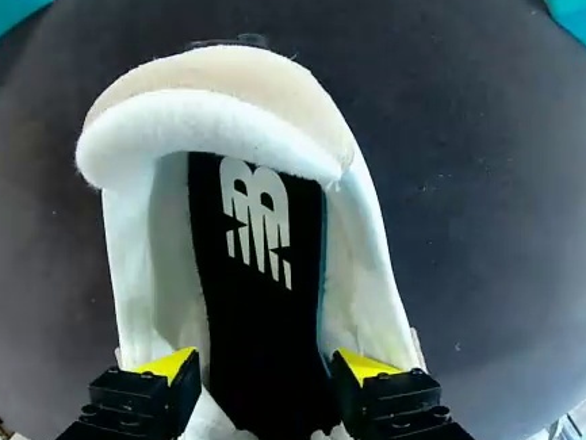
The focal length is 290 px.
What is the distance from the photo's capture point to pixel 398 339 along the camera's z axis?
0.295 feet

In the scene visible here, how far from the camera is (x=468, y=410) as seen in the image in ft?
0.74

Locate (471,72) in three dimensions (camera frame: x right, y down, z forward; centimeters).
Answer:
(11.7, -9.8, 14.0)

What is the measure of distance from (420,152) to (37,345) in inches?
14.91

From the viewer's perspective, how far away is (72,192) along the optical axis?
5.87 inches

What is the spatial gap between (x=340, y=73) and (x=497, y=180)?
0.13 metres

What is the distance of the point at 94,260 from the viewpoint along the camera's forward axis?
16.2 centimetres

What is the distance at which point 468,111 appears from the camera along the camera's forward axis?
0.15 m

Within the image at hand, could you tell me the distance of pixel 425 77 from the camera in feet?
0.47

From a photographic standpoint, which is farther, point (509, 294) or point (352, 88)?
point (509, 294)

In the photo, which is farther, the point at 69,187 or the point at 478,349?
the point at 478,349

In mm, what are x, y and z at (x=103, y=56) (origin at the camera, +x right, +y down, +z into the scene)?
(-114, -107, 128)

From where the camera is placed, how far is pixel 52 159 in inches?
5.57

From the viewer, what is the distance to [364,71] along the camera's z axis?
14.1 centimetres

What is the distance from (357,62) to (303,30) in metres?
0.04

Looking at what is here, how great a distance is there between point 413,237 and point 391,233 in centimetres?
1.6
